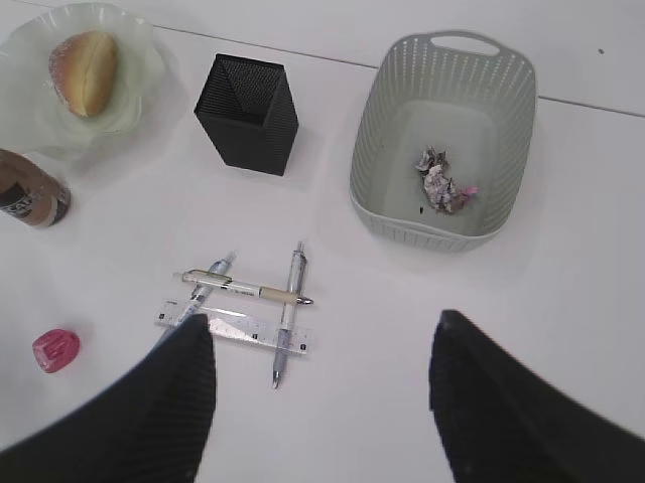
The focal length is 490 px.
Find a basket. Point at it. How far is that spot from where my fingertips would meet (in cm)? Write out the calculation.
Where the fingertips would meet: pixel (319, 326), depth ~ 12.1 cm
Basket: pixel (465, 103), depth ~ 56.9 cm
Ahead = object depth - fingertip depth = 56.9 - 12.1 = 44.8 cm
Right of the fingertips ~ 16.2 cm
Down from the fingertips ~ -16.3 cm
Distance = sqrt(ahead**2 + right**2 + down**2) = sqrt(44.8**2 + 16.2**2 + (-16.3)**2) = 50.4 cm
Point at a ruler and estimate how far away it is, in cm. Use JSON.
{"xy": [234, 326], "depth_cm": 50.6}
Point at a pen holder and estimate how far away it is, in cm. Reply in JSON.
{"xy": [245, 111], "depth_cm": 57.8}
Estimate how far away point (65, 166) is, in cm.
59.9
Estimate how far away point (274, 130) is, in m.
0.497
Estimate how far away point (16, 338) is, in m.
0.529
